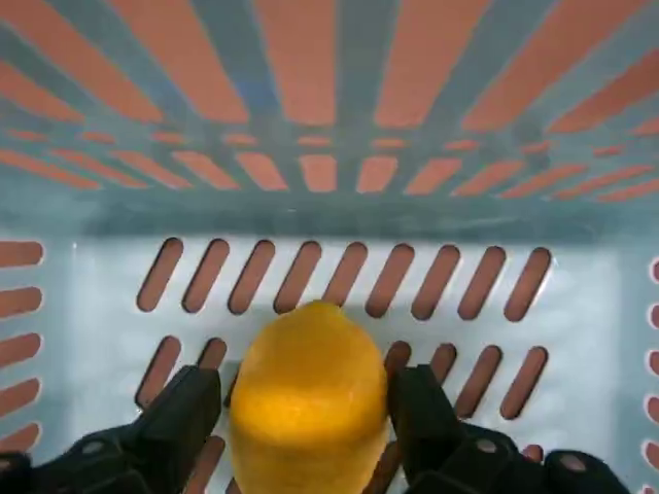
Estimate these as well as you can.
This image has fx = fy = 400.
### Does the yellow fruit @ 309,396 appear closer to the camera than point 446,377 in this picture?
Yes.

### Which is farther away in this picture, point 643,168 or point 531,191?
Point 531,191.

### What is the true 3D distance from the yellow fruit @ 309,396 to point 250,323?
About 2.9in.

